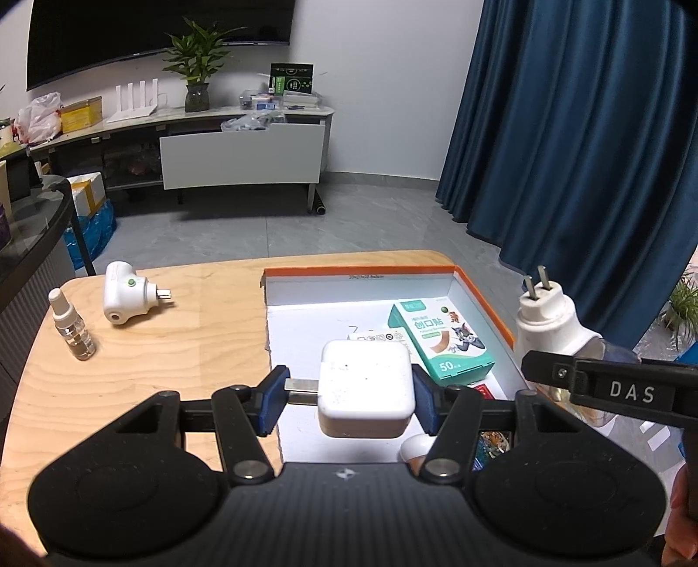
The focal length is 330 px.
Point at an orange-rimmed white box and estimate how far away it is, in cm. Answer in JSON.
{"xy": [313, 320], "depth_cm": 34.0}
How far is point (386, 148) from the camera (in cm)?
159.5
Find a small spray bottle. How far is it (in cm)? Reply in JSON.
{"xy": [72, 325], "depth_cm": 23.0}
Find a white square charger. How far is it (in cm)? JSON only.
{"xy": [365, 393], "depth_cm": 12.6}
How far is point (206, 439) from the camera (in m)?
0.224
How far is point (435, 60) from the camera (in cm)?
127.7
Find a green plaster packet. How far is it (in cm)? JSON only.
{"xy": [441, 343], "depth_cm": 29.7}
